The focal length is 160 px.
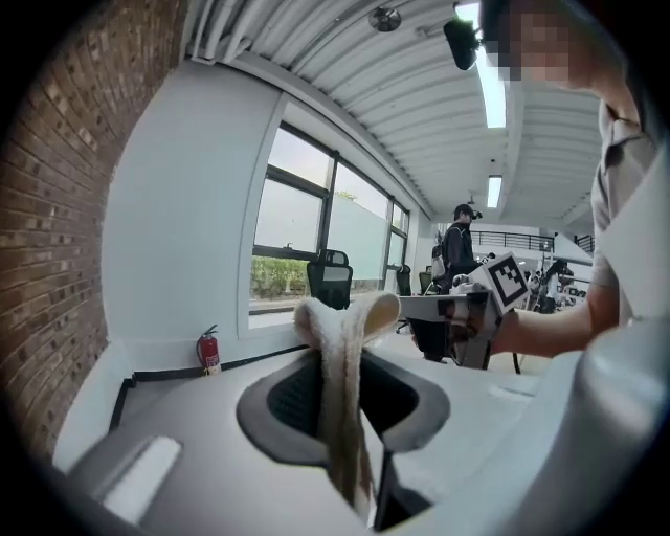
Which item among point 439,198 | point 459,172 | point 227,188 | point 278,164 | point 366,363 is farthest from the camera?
point 439,198

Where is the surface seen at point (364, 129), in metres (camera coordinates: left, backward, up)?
(-0.386, -1.701, 1.910)

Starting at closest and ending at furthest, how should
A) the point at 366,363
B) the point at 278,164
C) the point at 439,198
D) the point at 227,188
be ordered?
the point at 366,363, the point at 227,188, the point at 278,164, the point at 439,198

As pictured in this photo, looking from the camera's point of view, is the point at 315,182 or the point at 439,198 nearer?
the point at 315,182

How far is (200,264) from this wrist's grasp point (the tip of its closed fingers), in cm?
127.7

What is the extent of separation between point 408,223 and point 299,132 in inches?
125.48

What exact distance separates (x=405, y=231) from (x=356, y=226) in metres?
1.909

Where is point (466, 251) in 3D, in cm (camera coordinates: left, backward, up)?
(-125.1, -126.5, 17.8)

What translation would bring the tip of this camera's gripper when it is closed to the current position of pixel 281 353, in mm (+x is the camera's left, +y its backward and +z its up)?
(562, -1327, -784)

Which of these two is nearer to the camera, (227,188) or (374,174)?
(227,188)

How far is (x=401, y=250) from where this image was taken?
3706 mm

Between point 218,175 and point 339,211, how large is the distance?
158.1cm

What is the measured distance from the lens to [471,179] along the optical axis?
2.137m

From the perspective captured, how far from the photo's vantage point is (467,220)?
4.194 feet

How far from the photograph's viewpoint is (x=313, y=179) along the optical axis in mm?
1832

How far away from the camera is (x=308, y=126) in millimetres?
1468

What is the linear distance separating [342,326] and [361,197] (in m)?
2.754

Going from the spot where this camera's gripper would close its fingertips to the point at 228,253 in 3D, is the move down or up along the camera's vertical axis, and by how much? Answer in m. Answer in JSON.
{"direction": "up", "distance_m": 0.177}

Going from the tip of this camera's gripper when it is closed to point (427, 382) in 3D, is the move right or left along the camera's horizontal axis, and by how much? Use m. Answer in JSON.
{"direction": "right", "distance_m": 0.029}

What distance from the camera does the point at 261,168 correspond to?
1.113 metres

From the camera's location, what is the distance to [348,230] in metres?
2.341

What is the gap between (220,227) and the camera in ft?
3.256

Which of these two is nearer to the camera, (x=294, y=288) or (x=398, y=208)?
(x=294, y=288)

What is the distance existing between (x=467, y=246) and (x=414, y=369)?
1.757 m

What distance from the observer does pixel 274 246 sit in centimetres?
161.1

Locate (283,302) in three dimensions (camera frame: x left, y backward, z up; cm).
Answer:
(62.6, -179.6, -37.7)

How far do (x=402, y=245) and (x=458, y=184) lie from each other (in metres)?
1.838
